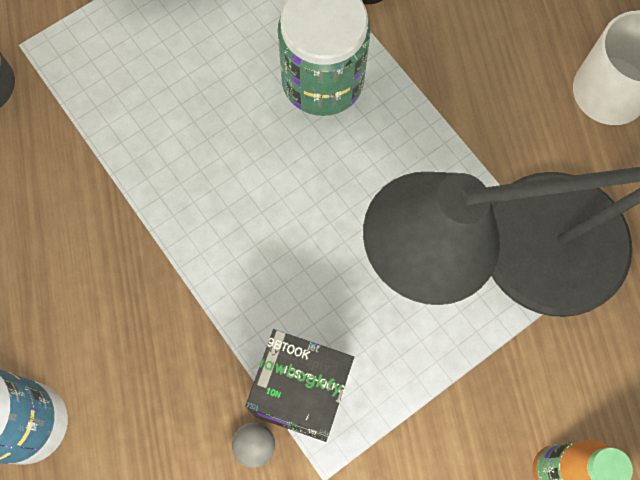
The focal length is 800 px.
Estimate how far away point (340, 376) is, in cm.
64.6
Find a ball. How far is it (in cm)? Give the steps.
Position in the image: (253, 445)
Opposite edges: (253, 423), (253, 467)
Size in pixels = 467 - 423 = 44 px
Actual size ≈ 3.9 cm
Depth = focal length · actual size / size in pixels = 800 · 3.9 / 44 = 70.9 cm
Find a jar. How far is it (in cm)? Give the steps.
Position in the image: (323, 53)
Opposite edges: (280, 58), (366, 58)
Size in pixels = 366 - 280 = 86 px
Actual size ≈ 8.2 cm
Depth = focal length · actual size / size in pixels = 800 · 8.2 / 86 = 76.3 cm
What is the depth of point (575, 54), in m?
0.874
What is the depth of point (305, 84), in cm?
78.4
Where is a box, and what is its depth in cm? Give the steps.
Position in the image: (299, 385)
Opposite edges: (258, 371), (340, 399)
Size in pixels = √((340 - 258)² + (399 - 371)²) = 87 px
Actual size ≈ 7.0 cm
Depth = focal length · actual size / size in pixels = 800 · 7.0 / 87 = 64.4 cm
